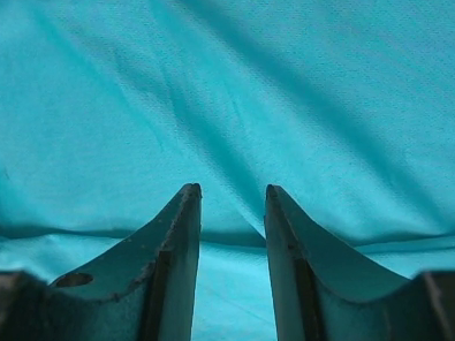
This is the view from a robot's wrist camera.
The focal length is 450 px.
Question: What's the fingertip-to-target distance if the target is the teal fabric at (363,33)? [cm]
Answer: 11.2 cm

